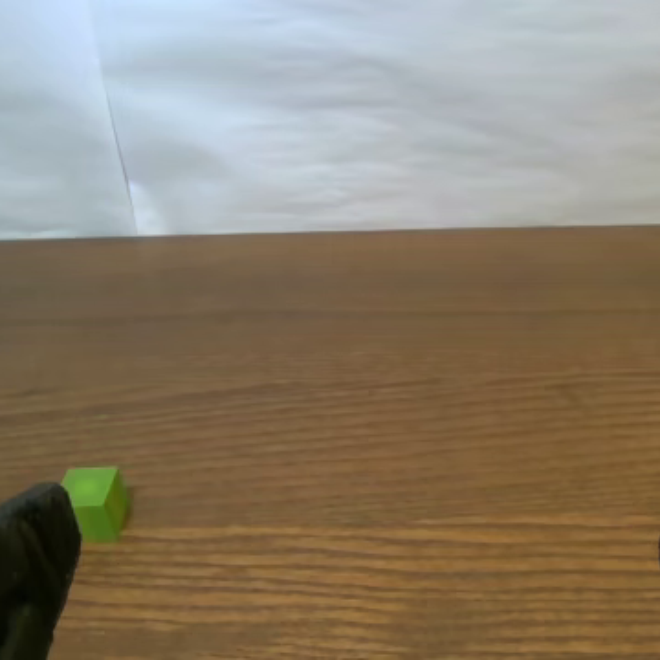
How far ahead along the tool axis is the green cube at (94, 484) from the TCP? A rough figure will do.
Around 0.16m forward.

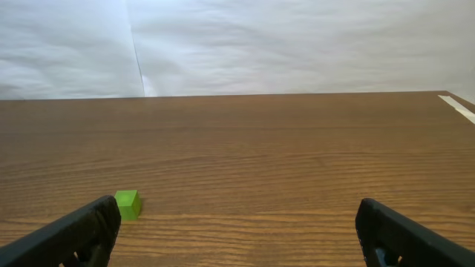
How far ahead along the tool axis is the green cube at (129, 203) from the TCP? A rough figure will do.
Around 0.15m forward.

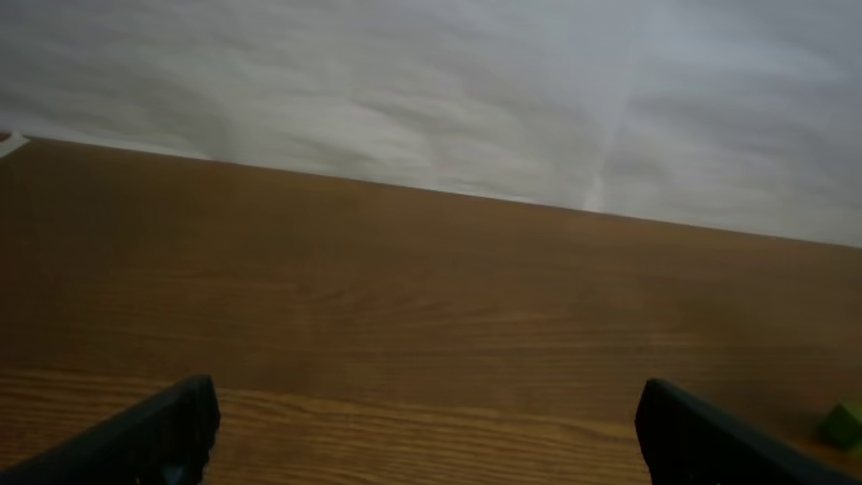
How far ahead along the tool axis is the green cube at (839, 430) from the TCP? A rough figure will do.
Around 0.18m forward.

